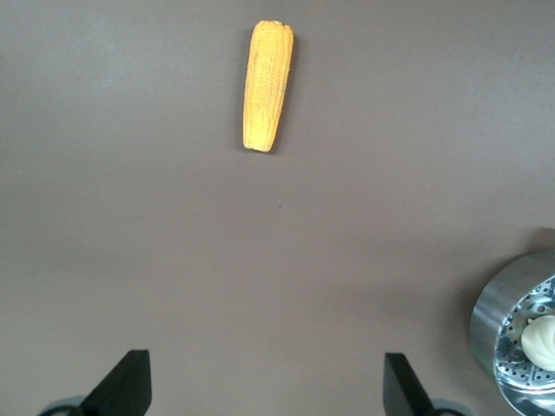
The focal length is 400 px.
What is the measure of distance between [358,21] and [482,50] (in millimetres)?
166

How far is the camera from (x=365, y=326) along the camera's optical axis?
583mm

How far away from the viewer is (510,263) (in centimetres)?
55.6

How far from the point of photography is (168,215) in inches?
22.13

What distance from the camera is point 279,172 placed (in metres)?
0.545

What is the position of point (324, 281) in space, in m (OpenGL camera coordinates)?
(0.069, -0.107, -0.572)

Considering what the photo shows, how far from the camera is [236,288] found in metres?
0.579

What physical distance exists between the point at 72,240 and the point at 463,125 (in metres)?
0.565

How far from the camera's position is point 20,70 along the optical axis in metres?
0.533

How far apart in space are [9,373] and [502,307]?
73.0 cm

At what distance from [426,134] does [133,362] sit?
19.18 inches

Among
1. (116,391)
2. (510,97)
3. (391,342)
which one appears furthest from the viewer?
(391,342)

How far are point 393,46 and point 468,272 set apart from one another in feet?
1.090

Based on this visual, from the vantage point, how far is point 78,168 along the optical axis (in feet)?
1.819

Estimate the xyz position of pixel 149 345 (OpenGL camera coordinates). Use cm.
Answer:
(-19.3, -20.9, -60.2)

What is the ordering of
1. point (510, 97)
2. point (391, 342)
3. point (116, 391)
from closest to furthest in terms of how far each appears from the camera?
1. point (116, 391)
2. point (510, 97)
3. point (391, 342)

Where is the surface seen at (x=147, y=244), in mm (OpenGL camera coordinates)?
(-184, -52, -571)

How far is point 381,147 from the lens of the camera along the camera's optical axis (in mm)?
533

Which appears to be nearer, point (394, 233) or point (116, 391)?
point (116, 391)

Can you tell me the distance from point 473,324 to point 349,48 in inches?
16.93

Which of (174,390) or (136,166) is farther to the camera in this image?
(174,390)

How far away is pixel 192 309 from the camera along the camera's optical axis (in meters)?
0.588

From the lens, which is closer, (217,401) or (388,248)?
(388,248)
